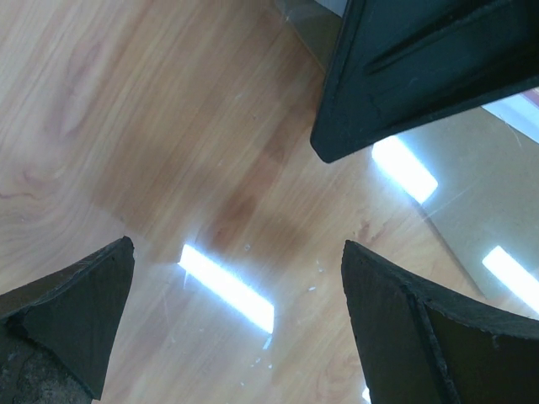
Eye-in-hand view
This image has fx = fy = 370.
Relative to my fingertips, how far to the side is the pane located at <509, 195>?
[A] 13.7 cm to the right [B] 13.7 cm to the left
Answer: [A] 13.7 cm to the right
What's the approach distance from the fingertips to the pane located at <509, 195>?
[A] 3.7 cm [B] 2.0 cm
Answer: [A] 3.7 cm
